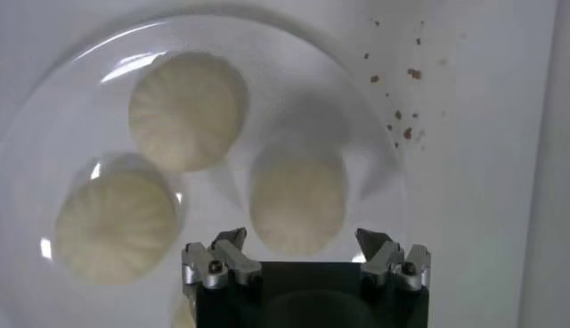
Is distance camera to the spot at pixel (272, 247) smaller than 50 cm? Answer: yes
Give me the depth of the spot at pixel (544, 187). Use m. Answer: 0.298
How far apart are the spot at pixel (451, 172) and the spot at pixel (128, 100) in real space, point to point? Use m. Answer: 0.296
